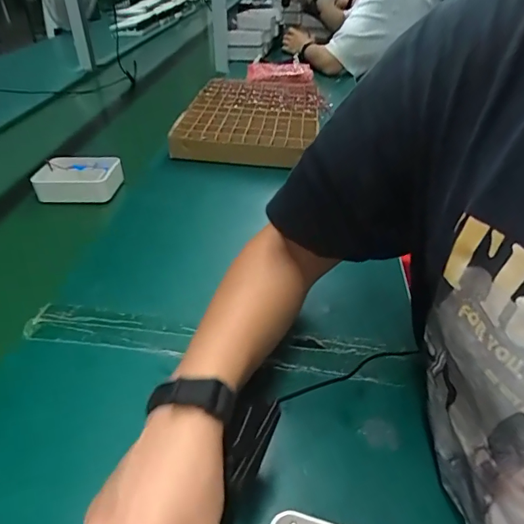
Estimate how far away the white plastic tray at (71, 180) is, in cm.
76.1
